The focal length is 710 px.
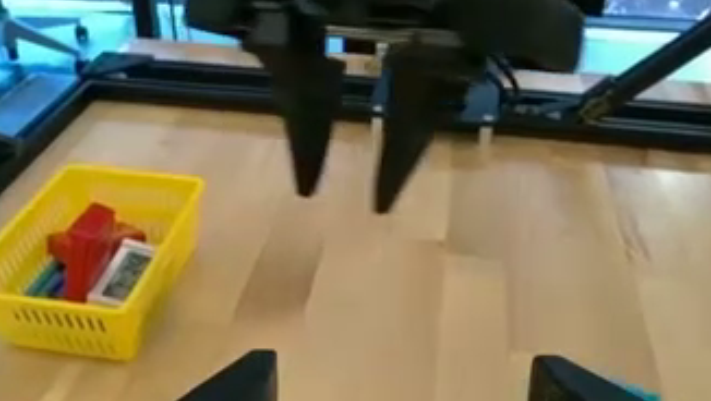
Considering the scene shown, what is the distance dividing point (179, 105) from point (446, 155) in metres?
0.288

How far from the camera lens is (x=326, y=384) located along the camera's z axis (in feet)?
1.419

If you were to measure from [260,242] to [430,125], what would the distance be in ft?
0.844

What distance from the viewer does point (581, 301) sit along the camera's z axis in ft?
1.667

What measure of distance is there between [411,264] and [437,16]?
10.44 inches

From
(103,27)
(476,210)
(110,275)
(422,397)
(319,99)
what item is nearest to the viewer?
(319,99)

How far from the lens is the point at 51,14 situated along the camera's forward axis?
3.373 meters

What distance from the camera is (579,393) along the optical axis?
3.47 inches

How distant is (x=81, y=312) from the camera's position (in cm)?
40.6

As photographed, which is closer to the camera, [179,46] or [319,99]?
[319,99]

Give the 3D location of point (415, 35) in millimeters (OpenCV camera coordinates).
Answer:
(25, -70, 312)

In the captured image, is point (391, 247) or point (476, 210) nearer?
point (391, 247)

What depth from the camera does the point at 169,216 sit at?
0.538 m

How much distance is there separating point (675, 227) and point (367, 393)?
0.319m

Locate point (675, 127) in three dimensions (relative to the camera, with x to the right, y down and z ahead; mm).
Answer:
(314, -71, 710)

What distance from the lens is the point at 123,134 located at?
0.699 metres

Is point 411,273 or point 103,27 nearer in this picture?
point 411,273

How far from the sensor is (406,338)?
0.469 m

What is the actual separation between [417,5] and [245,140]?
410 mm

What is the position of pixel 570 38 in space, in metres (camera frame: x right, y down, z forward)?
(0.087, -0.066, 0.296)

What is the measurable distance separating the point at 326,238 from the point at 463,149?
7.78 inches

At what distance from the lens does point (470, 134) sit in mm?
718

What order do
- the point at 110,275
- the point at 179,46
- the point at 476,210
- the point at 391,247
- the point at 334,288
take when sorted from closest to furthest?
1. the point at 110,275
2. the point at 334,288
3. the point at 391,247
4. the point at 476,210
5. the point at 179,46
